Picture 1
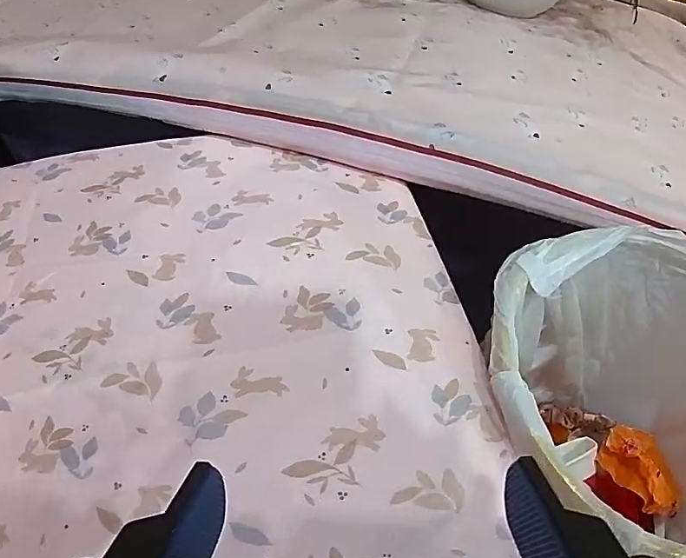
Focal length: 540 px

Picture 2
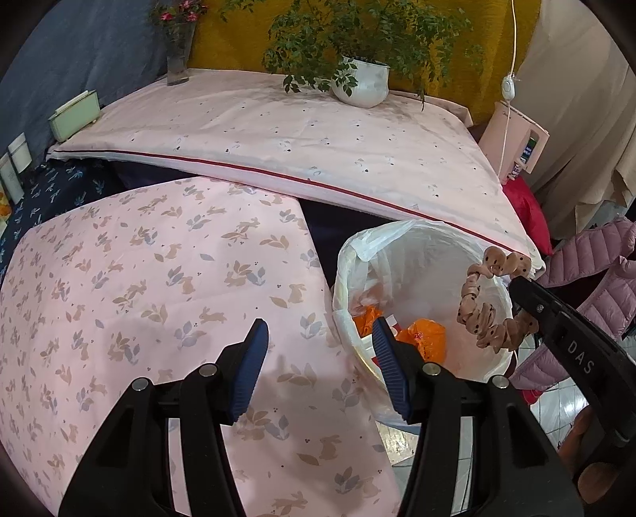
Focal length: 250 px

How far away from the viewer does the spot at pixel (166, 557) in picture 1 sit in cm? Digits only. 7.9
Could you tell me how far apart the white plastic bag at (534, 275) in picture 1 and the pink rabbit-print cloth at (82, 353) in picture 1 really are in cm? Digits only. 27.4
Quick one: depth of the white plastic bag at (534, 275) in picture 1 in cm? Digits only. 31.8
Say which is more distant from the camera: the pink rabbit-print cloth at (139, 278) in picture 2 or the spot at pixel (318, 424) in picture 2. pink rabbit-print cloth at (139, 278) in picture 2
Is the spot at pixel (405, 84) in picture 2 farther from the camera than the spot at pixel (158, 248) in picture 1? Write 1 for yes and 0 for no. 1
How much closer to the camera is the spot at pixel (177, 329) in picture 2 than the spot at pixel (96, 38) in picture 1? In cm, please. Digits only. 29.2
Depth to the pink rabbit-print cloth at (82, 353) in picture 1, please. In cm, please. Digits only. 27.8
